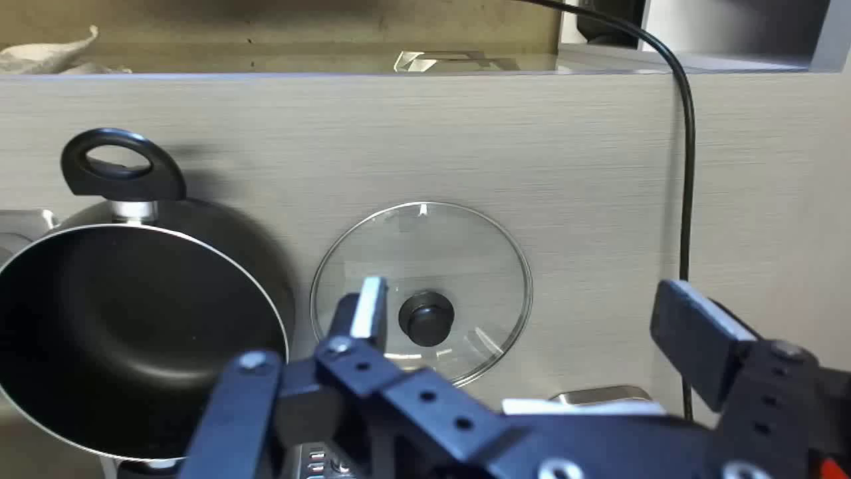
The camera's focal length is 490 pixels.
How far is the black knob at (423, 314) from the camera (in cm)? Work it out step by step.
Real size ≈ 5.6 cm
Edge pixels: (408, 299), (446, 337)
Apparent size = √((446 - 408)² + (337 - 299)²) = 54 px
Distance = focal length · real size / apparent size = 490 · 5.6 / 54 = 50.8 cm
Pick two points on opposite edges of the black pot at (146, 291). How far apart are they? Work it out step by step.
Real size ≈ 24.9 cm
Edge pixels: (36, 424), (214, 205)
Apparent size = √((214 - 36)² + (424 - 205)²) = 282 px
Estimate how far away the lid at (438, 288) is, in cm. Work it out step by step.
Real size ≈ 24.0 cm
Edge pixels: (329, 250), (526, 320)
Apparent size = √((526 - 329)² + (320 - 250)²) = 209 px
Distance = focal length · real size / apparent size = 490 · 24.0 / 209 = 56.3 cm
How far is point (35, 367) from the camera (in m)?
0.449
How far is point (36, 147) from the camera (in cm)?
43.5
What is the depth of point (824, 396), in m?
0.109
